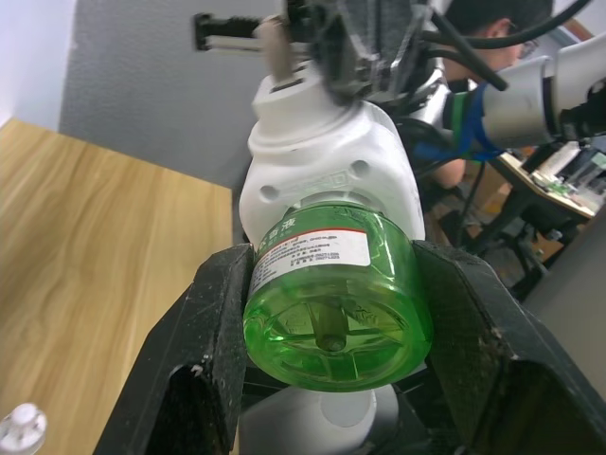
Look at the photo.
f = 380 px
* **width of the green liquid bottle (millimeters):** 37
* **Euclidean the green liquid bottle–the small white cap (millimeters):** 264
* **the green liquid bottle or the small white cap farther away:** small white cap
